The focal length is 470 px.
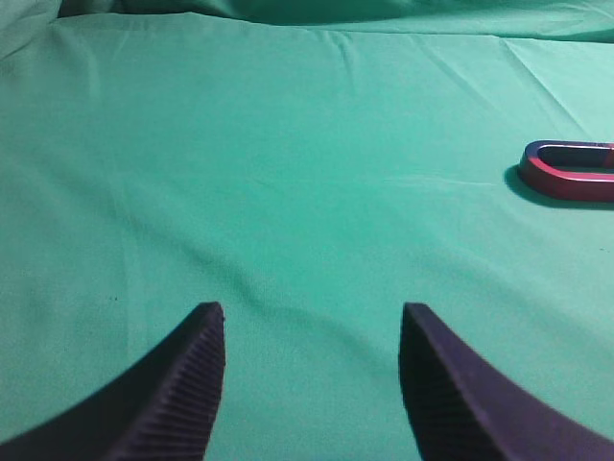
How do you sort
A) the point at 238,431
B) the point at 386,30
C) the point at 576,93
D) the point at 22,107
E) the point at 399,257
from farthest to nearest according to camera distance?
the point at 386,30 > the point at 576,93 > the point at 22,107 > the point at 399,257 > the point at 238,431

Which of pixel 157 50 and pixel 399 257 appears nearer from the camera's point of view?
pixel 399 257

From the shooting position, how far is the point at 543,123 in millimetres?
428

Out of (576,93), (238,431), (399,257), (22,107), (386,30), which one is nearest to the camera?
(238,431)

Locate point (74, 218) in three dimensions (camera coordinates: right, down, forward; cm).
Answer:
(-14.5, 0.2, 29.6)

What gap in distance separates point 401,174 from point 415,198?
1.17 inches

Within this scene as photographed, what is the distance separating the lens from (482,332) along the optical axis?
0.25 metres

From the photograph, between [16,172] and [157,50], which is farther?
[157,50]

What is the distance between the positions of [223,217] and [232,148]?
84 millimetres

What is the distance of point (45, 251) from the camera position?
27.4 cm

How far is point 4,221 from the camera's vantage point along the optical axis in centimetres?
29.0

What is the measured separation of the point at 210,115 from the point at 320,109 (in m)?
0.10

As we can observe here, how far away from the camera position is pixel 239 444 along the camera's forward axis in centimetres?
19.8

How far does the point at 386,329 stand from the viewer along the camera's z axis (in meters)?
0.24

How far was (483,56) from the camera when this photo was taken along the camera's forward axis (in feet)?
1.76

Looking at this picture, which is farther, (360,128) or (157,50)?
(157,50)

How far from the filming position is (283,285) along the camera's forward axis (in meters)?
0.26

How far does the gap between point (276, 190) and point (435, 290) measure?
0.422ft

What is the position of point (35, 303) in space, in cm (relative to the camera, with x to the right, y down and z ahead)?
(-13.9, 4.6, 24.5)

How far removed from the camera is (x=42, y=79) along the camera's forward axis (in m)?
0.44

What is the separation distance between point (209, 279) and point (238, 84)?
0.817 feet

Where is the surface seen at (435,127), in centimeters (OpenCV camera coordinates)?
(11.1, -7.6, 41.1)

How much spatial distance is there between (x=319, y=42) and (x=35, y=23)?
0.31m
